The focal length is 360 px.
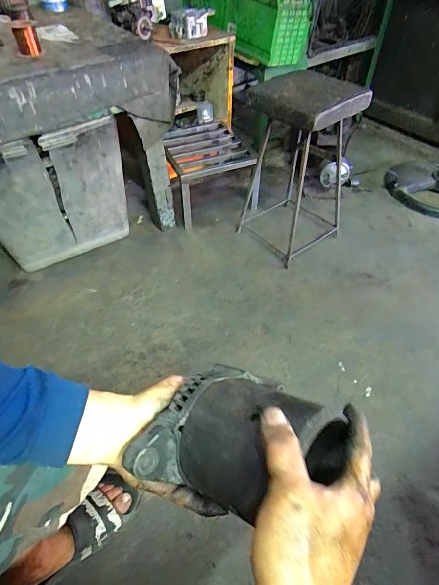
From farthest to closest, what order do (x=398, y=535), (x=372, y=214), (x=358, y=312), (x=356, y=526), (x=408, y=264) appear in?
(x=372, y=214) → (x=408, y=264) → (x=358, y=312) → (x=398, y=535) → (x=356, y=526)

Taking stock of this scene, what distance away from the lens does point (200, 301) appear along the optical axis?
107.1 cm

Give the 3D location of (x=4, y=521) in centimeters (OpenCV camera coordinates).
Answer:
(-20.0, 21.3, 33.4)

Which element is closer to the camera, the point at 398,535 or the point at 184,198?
the point at 398,535

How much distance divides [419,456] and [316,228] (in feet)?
2.634

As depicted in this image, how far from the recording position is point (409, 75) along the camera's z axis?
1.837 meters

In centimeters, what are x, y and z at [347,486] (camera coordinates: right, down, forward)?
(9.0, 13.6, 24.9)

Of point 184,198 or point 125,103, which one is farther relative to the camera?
point 184,198

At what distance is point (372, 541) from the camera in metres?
0.692

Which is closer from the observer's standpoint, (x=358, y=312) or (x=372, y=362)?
(x=372, y=362)

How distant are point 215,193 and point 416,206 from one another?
0.805 m

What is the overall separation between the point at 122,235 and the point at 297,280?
62.3 cm

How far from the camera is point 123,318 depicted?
104.1 centimetres

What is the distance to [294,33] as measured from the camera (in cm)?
130.4

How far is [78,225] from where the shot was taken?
3.639ft

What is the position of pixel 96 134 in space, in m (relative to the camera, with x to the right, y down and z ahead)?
(-0.328, -0.421, 0.968)

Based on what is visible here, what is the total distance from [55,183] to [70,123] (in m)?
0.185

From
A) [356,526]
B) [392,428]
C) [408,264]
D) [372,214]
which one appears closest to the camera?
[356,526]

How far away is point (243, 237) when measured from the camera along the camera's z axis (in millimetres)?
1281

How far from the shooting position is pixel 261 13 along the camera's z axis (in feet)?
4.230

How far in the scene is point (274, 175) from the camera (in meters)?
1.710

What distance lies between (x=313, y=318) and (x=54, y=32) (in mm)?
1142

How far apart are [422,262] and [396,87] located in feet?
3.933
